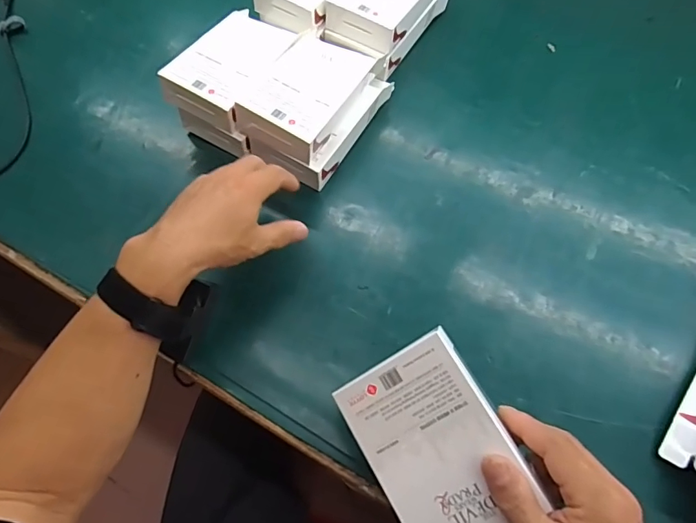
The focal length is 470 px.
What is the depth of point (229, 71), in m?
0.519
